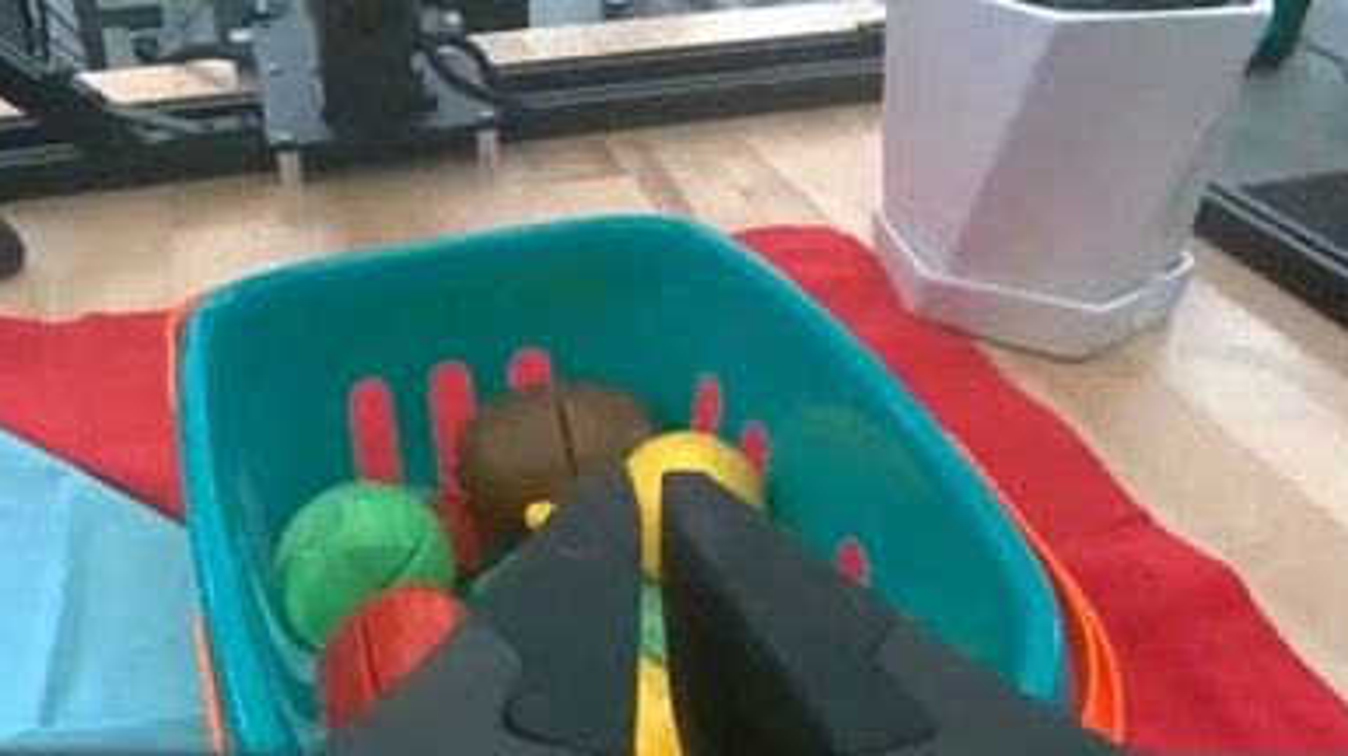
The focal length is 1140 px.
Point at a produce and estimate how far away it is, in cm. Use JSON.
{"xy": [477, 509], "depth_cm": 35.6}
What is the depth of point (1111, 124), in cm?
40.7
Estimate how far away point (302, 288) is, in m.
0.339
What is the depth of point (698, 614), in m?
0.091
